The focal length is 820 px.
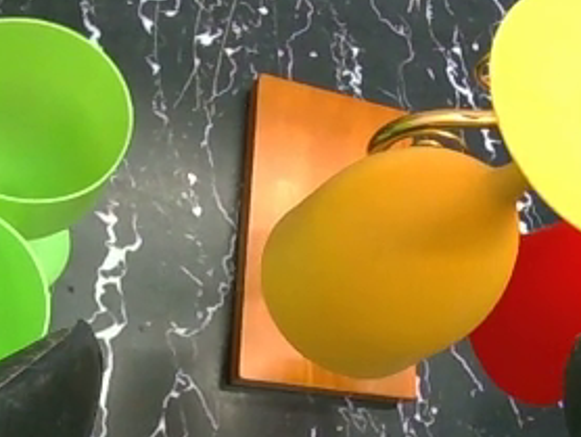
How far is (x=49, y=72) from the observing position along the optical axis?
37.7 cm

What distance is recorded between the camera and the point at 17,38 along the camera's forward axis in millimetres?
357

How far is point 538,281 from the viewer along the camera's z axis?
13.57 inches

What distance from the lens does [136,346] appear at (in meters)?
0.48

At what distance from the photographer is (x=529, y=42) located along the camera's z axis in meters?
0.21

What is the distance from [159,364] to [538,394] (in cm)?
22.5

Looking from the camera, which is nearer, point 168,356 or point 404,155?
point 404,155

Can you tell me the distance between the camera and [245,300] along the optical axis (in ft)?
1.64

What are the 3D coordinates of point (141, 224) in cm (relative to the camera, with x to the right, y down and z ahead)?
(-9.2, 0.4, 51.3)

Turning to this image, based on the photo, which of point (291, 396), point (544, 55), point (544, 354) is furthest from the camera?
point (291, 396)

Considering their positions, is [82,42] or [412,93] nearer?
[82,42]

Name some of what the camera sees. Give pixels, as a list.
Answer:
- yellow wine glass (385,262)

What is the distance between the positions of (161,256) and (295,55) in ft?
0.63

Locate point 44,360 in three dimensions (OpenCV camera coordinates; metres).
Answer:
(-0.038, 0.022, 0.128)

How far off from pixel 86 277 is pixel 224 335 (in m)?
0.09

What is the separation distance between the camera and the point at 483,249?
0.27m

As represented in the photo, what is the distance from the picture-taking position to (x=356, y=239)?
0.910 ft

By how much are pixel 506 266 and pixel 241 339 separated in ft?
0.79
